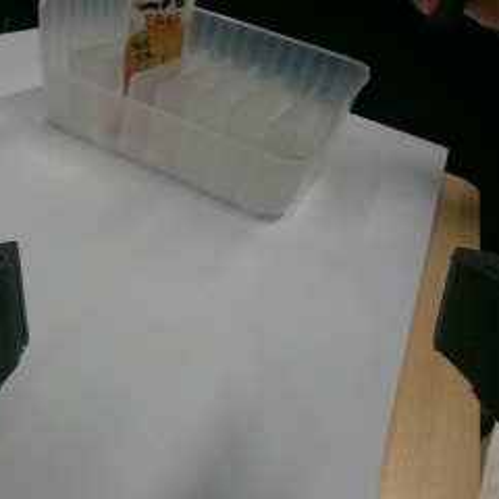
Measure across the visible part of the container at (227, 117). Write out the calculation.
Real size ~ 24.1 cm
Opposite edges: (40, 48), (324, 143)
Apparent size = sqrt((324 - 40)**2 + (143 - 48)**2) = 299 px
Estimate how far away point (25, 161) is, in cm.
32.3
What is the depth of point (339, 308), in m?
0.266
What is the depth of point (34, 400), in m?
0.185
